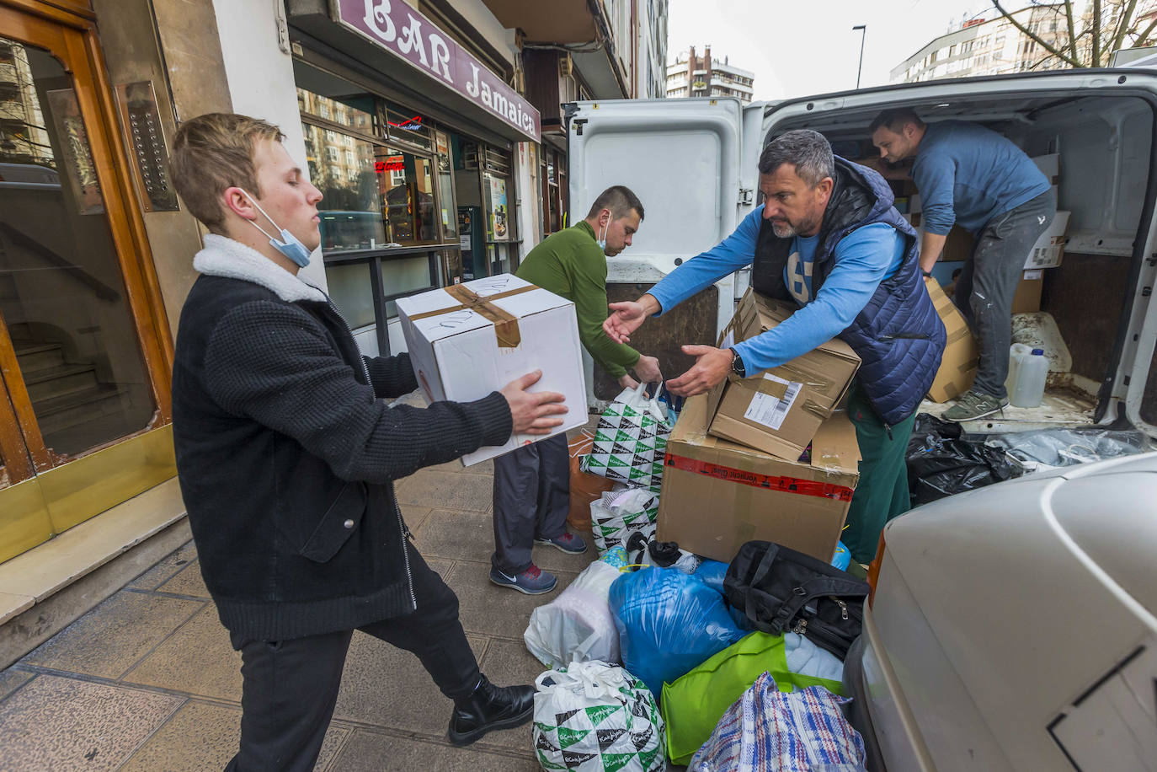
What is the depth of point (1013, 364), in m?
3.988
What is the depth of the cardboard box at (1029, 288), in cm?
437.5
